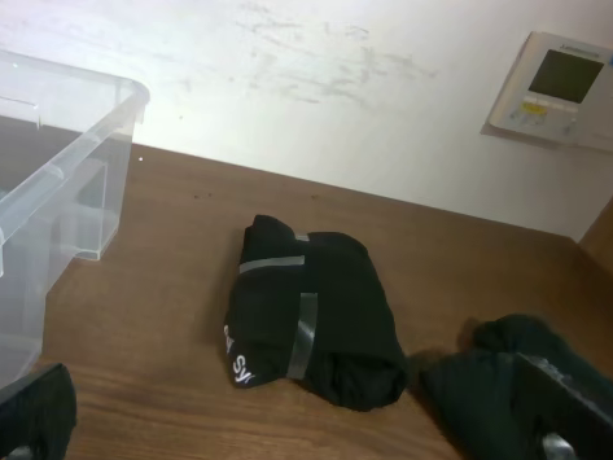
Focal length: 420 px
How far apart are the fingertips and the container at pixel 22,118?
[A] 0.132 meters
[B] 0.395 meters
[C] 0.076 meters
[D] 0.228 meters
B
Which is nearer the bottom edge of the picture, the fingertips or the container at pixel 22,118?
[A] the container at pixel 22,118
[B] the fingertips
B
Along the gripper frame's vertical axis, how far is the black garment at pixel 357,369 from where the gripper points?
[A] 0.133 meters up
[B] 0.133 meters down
B
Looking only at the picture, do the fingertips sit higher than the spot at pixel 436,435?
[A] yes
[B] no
A
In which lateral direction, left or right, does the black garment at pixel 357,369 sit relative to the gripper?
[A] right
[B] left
A
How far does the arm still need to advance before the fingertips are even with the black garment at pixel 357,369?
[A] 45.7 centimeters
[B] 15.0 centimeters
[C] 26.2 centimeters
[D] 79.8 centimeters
B
